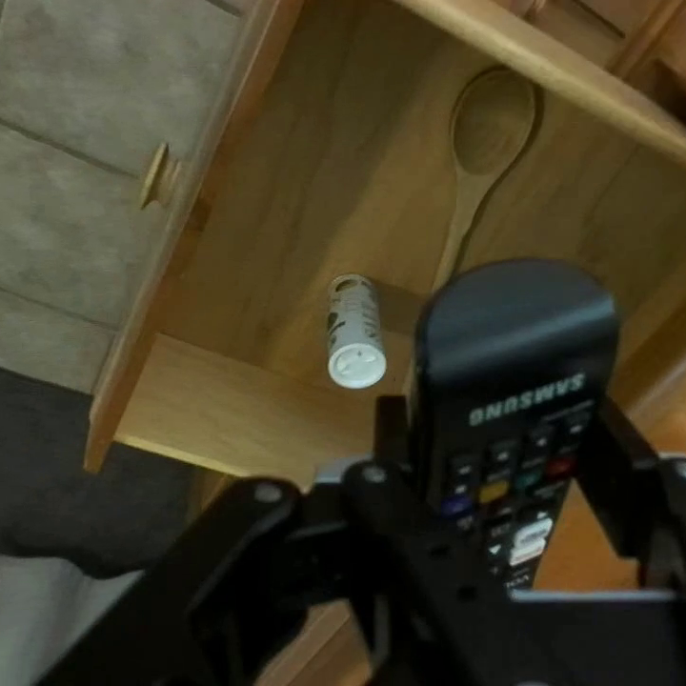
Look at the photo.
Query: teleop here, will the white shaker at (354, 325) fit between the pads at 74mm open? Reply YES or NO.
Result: YES
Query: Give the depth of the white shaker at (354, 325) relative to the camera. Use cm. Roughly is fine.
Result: 50cm
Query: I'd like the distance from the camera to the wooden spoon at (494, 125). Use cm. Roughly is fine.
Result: 48cm
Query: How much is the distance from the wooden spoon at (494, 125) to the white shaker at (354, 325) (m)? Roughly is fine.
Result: 0.17m
